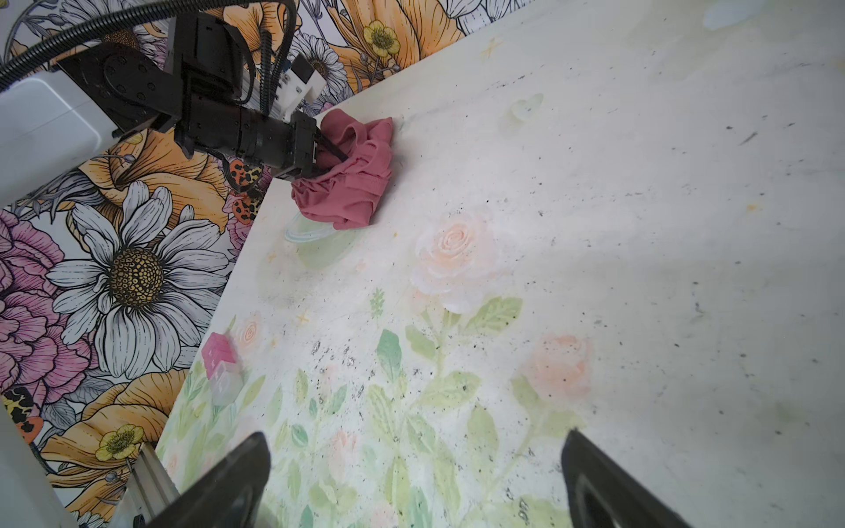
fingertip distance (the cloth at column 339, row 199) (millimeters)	352
